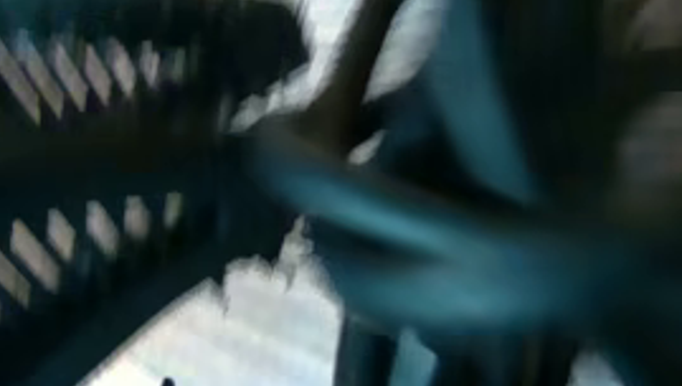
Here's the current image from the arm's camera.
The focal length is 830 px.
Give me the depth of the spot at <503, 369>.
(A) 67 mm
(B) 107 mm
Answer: (B) 107 mm
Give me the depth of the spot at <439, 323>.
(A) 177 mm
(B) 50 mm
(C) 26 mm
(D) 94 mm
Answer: (D) 94 mm
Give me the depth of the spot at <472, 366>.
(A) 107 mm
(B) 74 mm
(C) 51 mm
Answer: (A) 107 mm
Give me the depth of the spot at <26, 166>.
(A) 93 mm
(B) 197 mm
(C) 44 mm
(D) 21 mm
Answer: (A) 93 mm
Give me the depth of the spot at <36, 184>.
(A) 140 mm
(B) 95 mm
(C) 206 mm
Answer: (B) 95 mm
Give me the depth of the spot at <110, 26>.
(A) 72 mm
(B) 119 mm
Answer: (B) 119 mm
